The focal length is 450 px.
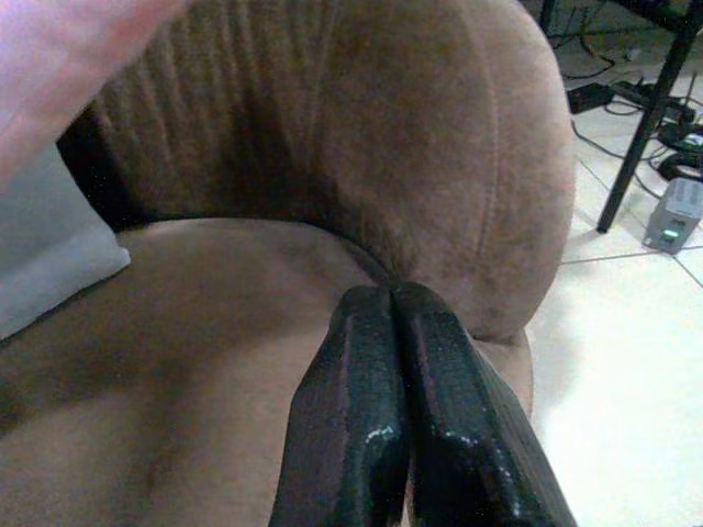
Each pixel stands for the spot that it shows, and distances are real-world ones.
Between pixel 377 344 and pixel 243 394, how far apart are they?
0.352 meters

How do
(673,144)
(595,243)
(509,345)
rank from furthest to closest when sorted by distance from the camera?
(673,144)
(595,243)
(509,345)

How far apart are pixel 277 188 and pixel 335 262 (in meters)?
0.134

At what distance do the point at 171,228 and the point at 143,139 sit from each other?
115 millimetres

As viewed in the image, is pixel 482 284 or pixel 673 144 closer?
pixel 482 284

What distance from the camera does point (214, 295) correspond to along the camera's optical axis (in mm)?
478

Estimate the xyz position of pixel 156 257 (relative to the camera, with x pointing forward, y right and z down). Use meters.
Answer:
(0.533, -0.240, -0.002)

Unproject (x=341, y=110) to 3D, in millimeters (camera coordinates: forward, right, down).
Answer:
(472, -15, -159)

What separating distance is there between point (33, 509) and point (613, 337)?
0.886 m

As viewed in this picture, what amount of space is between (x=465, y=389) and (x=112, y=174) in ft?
2.003

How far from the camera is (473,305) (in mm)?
399

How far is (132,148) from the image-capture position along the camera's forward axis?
546 mm

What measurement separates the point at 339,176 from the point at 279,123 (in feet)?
0.317

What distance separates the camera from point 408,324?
74 mm

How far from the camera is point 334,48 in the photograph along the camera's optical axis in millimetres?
464

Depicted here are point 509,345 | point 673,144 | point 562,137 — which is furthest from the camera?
point 673,144

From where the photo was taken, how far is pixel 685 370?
775mm

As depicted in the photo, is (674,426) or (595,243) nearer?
(674,426)

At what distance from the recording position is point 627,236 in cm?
101.8

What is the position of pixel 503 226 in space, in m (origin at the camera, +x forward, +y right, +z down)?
(0.352, 0.118, -0.026)

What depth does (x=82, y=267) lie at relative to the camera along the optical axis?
1.566 ft

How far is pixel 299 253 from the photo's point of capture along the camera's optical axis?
20.70 inches
